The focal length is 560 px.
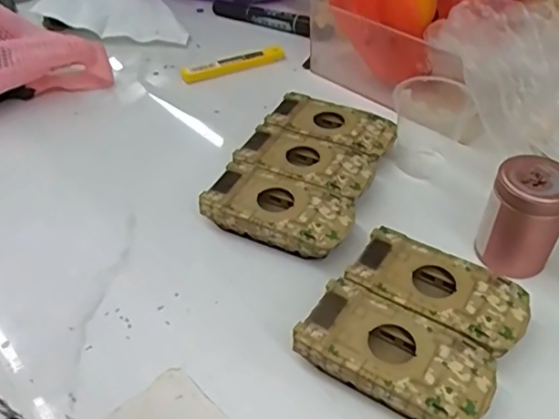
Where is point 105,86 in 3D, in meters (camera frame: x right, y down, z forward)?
(-0.161, -0.113, 0.519)

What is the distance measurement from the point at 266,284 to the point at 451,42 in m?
0.220

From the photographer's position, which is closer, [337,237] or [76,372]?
[76,372]

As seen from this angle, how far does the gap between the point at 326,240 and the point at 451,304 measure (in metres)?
0.083

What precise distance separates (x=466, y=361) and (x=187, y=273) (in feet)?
0.571

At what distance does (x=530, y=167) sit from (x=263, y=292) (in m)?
0.176

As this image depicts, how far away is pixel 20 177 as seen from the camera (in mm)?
468

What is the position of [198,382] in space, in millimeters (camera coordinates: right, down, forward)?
(-44, 93, 304)

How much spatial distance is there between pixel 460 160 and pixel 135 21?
1.206 feet

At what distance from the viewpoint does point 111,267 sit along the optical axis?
14.21 inches

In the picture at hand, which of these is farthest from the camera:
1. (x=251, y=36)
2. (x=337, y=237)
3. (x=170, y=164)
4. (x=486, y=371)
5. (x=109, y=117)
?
(x=251, y=36)

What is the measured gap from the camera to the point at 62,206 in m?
0.420

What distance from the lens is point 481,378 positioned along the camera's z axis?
27.9 cm

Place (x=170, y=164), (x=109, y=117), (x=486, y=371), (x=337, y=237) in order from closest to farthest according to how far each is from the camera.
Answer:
(x=486, y=371)
(x=337, y=237)
(x=170, y=164)
(x=109, y=117)

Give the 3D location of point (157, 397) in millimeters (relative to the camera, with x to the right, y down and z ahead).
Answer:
(-64, 99, 295)

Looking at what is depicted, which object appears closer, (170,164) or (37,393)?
(37,393)

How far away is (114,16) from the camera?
0.597m

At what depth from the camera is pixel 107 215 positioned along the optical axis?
389mm

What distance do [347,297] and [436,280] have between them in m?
0.061

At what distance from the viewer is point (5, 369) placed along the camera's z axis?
1.011ft

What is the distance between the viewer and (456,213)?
0.418 metres

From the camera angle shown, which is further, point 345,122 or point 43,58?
point 43,58

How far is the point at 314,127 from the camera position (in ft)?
1.415
